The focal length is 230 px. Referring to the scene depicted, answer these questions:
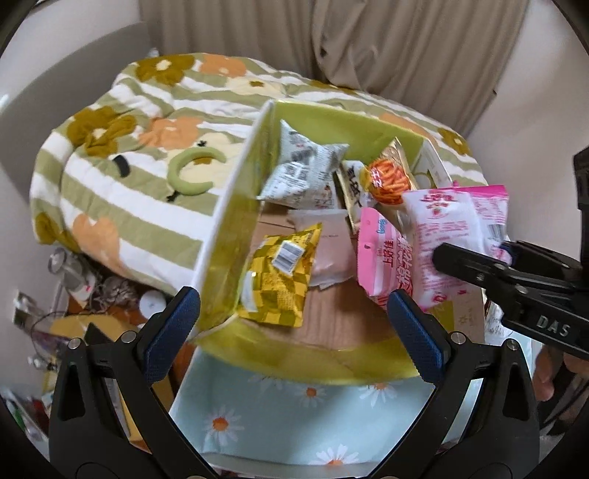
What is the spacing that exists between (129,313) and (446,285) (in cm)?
118.3

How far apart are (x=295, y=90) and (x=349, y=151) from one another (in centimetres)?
80.0

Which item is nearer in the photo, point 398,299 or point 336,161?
point 398,299

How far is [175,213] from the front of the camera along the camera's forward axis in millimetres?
551

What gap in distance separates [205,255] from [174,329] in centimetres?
9.2

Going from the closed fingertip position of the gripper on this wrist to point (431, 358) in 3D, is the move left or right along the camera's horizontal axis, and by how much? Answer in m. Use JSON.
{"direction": "right", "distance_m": 0.051}

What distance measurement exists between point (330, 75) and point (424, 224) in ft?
3.802

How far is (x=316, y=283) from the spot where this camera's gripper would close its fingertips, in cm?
14.7

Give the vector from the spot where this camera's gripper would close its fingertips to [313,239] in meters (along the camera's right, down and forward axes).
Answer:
(0.022, -0.021, 0.112)

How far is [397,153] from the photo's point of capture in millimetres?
301

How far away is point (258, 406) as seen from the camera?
0.654ft

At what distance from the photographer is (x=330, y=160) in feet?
0.937

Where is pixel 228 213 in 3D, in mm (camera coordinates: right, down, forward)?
(-61, -12, 205)

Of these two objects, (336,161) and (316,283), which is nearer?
(316,283)

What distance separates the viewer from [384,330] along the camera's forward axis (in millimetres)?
260

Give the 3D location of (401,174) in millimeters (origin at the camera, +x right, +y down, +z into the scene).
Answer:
(150, -73, 287)

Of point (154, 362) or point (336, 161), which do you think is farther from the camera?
point (336, 161)

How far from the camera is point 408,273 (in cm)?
22.0

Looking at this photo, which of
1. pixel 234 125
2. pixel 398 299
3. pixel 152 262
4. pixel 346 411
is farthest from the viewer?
pixel 234 125

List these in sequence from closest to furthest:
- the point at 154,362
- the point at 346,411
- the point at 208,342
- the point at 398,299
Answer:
the point at 154,362
the point at 398,299
the point at 208,342
the point at 346,411

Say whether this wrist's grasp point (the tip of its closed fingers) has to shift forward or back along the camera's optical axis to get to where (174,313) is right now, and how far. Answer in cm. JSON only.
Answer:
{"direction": "back", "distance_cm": 5.0}

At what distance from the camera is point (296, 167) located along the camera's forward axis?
29.8cm

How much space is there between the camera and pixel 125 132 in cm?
63.3

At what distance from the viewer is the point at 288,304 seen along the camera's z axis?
0.206 m

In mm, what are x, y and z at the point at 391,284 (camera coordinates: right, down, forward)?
(99, 59, 211)

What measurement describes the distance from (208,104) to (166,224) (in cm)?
55.8

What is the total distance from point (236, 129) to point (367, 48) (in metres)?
0.868
